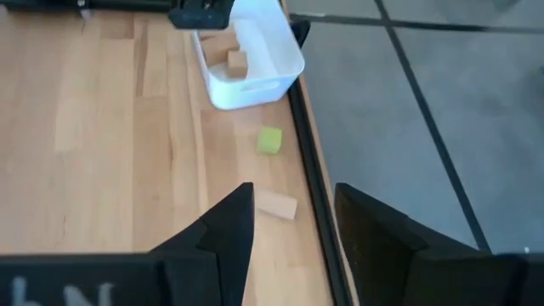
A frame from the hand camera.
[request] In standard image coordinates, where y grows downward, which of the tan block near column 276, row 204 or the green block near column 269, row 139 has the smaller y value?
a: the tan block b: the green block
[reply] b
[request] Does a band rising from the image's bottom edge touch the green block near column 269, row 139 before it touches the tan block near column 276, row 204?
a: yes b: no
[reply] b
